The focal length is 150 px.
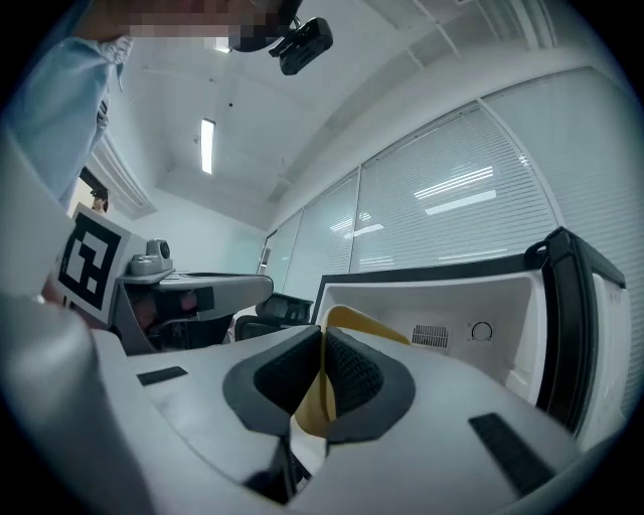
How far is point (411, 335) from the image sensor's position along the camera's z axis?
0.36 metres

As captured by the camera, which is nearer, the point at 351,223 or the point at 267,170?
the point at 351,223

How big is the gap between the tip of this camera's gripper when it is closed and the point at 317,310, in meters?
0.26

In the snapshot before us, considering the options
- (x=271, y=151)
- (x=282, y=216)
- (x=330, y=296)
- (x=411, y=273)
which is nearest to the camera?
(x=411, y=273)

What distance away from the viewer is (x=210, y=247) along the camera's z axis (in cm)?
331.8

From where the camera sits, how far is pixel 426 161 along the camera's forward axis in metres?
0.77

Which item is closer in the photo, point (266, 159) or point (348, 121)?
point (348, 121)

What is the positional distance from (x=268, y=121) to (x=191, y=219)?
2.98 meters

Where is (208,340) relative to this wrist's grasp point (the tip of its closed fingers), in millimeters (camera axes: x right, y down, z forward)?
(-113, 37, 20)

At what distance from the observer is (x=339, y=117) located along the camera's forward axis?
180.4 centimetres

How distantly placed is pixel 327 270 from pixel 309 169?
7.564 ft

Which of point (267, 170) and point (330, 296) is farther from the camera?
point (267, 170)

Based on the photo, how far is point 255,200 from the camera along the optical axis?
4007mm

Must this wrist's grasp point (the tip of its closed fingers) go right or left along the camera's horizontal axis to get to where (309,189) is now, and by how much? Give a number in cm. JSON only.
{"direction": "left", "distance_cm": 20.8}

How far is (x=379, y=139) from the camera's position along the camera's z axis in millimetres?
1208

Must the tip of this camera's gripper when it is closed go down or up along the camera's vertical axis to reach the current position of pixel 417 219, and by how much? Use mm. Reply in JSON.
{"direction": "up", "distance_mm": 245}

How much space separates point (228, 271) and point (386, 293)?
409.6 centimetres

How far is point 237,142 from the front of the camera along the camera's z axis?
2.33 metres

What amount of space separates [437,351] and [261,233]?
4.35m

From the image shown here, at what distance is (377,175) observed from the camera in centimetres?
111.5

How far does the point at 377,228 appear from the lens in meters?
0.97

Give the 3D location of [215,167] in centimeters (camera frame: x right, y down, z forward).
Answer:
(-258.9, -211.7, 295.1)

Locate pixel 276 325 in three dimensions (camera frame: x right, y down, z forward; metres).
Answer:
(-0.259, 0.391, 0.784)

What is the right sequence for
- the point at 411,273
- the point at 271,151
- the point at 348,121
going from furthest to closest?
1. the point at 271,151
2. the point at 348,121
3. the point at 411,273

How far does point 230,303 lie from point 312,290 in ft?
4.26

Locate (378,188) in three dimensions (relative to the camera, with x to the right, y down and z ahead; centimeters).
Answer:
(42.1, -50.1, 106.3)

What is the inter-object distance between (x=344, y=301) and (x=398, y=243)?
0.59 m
